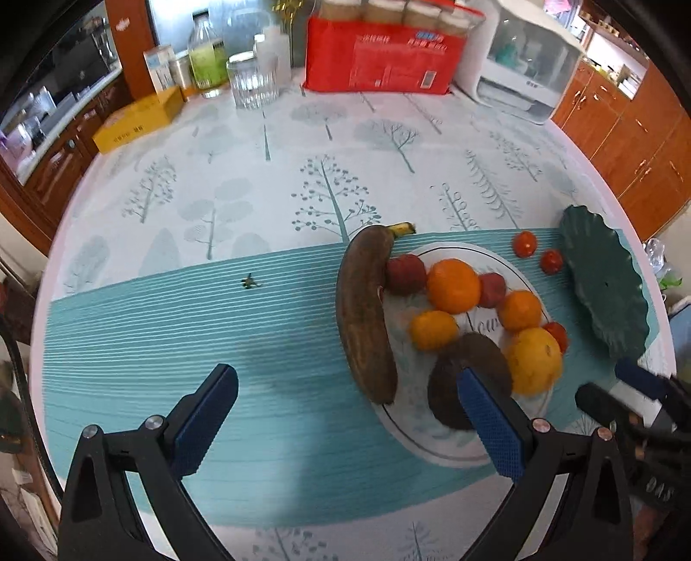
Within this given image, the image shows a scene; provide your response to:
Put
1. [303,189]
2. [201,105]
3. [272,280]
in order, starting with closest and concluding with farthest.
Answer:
[272,280] → [303,189] → [201,105]

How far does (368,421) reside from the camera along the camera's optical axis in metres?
0.18

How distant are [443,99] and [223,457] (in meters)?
0.62

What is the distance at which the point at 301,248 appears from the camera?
0.754ft

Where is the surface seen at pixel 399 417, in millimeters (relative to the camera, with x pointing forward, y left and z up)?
(178, -41, -93)

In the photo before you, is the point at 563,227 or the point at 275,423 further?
the point at 563,227

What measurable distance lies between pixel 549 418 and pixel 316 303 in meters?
0.25

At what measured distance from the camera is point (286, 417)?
0.17 meters

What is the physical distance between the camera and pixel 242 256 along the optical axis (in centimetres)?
22.3

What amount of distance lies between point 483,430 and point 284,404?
0.458 ft

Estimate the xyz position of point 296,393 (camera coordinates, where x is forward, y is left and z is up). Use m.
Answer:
(0.181, 0.034, -0.074)

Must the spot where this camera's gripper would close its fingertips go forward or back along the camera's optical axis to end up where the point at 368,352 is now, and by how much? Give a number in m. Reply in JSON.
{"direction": "forward", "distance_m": 0.037}

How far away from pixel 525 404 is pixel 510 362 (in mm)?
60

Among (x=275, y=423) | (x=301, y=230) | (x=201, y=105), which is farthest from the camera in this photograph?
(x=201, y=105)

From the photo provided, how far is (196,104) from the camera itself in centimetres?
35.2

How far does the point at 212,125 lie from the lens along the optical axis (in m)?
0.31

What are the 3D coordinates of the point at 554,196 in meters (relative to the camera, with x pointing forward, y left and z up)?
(0.300, -0.331, 0.151)

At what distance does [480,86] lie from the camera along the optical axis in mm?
367

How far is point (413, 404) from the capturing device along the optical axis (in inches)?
7.17

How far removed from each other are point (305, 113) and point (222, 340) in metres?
0.33

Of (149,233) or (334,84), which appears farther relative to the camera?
(334,84)

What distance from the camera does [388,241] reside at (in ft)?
0.68

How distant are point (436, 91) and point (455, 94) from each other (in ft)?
0.21

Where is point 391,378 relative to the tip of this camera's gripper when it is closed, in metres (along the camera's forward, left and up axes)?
(0.036, -0.032, -0.022)

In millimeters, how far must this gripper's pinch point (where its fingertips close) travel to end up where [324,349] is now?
68

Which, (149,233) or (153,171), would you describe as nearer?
(149,233)

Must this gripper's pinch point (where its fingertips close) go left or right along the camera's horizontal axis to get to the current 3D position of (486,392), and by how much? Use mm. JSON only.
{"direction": "right", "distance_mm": 54}
